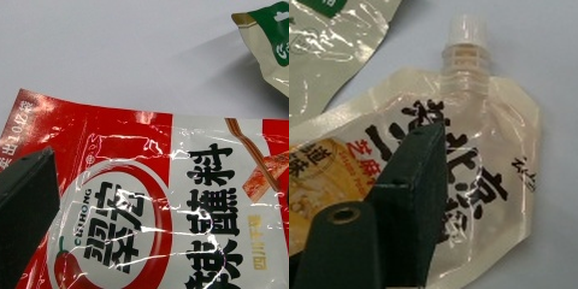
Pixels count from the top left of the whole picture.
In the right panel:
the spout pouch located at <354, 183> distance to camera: 15.0cm
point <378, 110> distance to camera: 17.2cm
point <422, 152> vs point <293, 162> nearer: Point <422, 152>
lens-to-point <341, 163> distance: 15.5cm
